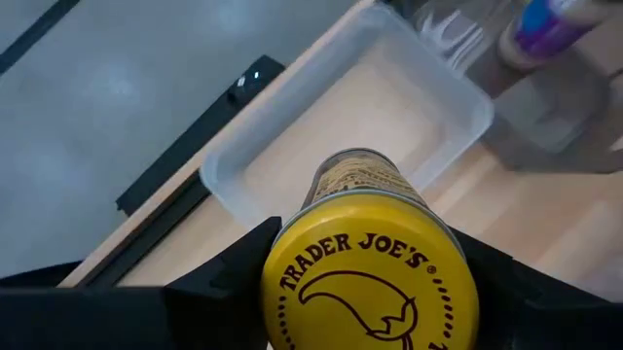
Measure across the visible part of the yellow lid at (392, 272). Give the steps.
Actual span: about 4.4 cm
Endpoints: (263, 272), (469, 272)
Span in the image = 469 - 263 = 206 px
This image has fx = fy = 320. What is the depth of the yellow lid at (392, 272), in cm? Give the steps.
Depth = focal length * actual span / span in the image = 320 * 4.4 / 206 = 6.8 cm
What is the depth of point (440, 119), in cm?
28.2
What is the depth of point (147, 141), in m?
1.220
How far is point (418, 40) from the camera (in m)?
0.229
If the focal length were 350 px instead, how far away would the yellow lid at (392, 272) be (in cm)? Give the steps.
Depth = focal length * actual span / span in the image = 350 * 4.4 / 206 = 7.5 cm
